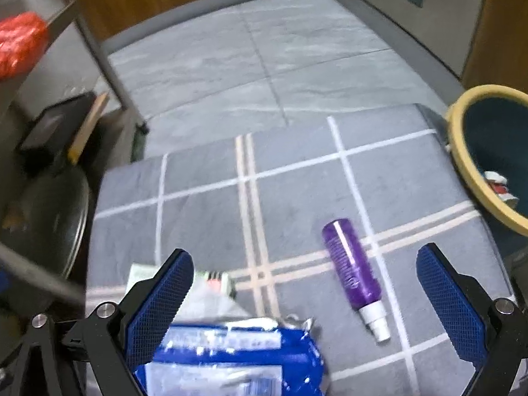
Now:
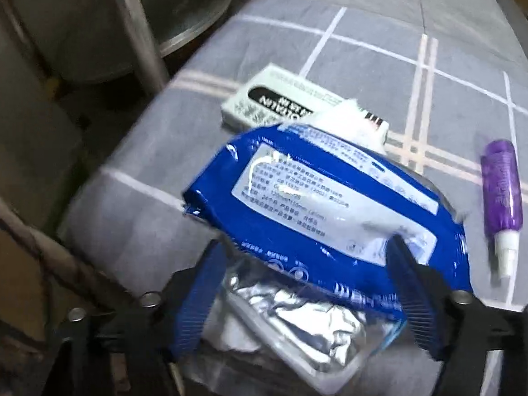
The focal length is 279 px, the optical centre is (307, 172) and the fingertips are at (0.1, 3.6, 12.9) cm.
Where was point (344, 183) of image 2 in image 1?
[199, 365]
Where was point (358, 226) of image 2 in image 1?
[220, 388]
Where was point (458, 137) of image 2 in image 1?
[298, 235]
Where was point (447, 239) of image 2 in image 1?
[296, 359]
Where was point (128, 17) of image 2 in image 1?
[22, 273]
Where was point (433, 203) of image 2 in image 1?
[276, 336]
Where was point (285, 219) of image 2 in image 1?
out of view
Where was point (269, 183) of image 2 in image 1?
[162, 385]
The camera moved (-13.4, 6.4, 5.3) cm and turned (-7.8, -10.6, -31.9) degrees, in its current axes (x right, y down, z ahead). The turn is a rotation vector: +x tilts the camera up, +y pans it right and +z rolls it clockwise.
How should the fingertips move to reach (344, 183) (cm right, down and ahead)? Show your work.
Same point in image 1: (199, 365)
Lens distortion: too large to triangulate
Estimated depth ≈ 15.2 cm
Right of the camera = (x - centre x) * depth / focal length = (344 - 307) * 15.2 / 279 = 2.0 cm
Down from the camera = (y - centre y) * depth / focal length = (183 - 172) * 15.2 / 279 = 0.6 cm
Offset = (right, down, depth) - fingertips = (2.0, 0.6, 15.2) - (0.1, 3.6, 12.9) = (1.9, -3.0, 2.3) cm
Would the fingertips close on that exact spot? no
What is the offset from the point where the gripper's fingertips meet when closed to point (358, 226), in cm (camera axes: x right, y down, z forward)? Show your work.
Same point in image 1: (220, 388)
Lens distortion: too large to triangulate
Estimated depth ≈ 14.3 cm
Right of the camera = (x - centre x) * depth / focal length = (358 - 307) * 14.3 / 279 = 2.6 cm
Down from the camera = (y - centre y) * depth / focal length = (226 - 172) * 14.3 / 279 = 2.8 cm
Offset = (right, down, depth) - fingertips = (2.6, 2.8, 14.3) - (0.1, 3.6, 12.9) = (2.5, -0.8, 1.4) cm
Would the fingertips close on that exact spot? no
